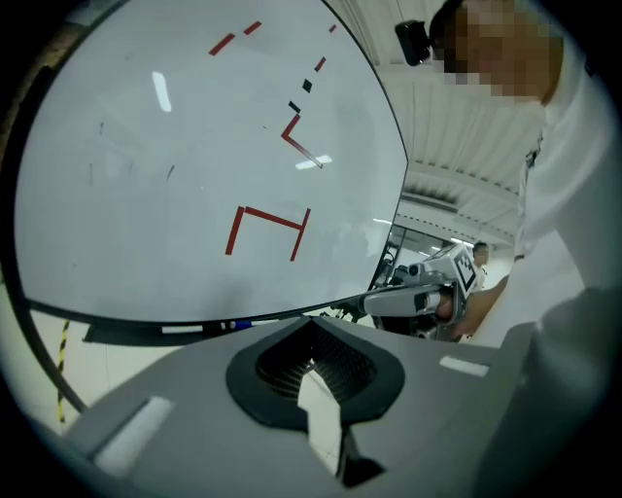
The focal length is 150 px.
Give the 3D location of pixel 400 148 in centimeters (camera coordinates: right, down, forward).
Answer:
(48.7, -53.3, 63.6)

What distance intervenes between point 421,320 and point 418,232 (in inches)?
207.73

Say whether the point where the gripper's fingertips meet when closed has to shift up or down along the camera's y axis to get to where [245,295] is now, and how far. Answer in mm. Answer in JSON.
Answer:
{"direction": "down", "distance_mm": 43}

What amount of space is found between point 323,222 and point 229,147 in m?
0.256

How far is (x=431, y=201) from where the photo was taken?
110.67 inches

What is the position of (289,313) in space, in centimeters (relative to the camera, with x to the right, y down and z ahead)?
(-5.9, 18.1, 36.8)

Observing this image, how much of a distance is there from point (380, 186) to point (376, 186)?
0.144 feet

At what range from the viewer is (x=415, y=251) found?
14.334 ft

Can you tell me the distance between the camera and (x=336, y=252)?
0.452 m

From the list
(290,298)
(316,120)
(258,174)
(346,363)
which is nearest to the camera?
(346,363)

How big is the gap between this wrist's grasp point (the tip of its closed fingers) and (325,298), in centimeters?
40.3

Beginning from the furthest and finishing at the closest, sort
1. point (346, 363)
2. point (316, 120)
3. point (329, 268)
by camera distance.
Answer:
point (329, 268), point (316, 120), point (346, 363)

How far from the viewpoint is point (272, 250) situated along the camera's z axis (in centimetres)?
28.2

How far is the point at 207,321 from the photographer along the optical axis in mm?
219

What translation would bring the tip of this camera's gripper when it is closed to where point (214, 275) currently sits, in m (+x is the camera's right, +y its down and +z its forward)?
(-0.167, -0.005, 0.102)

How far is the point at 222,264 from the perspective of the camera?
0.712 ft

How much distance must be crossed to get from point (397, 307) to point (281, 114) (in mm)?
343

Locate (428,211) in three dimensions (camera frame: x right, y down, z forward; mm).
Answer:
(2955, -875, 3082)

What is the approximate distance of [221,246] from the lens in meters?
0.208

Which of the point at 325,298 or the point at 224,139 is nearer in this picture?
the point at 224,139

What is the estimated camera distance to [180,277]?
0.173m

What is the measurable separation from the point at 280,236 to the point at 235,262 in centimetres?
9.7

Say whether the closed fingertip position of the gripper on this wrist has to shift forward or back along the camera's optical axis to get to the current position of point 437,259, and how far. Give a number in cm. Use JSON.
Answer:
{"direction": "forward", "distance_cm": 6.8}

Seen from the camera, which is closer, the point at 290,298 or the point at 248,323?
the point at 248,323

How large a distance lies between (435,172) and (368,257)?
2.690 m

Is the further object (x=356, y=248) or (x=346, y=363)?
(x=356, y=248)

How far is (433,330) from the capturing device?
0.155 meters
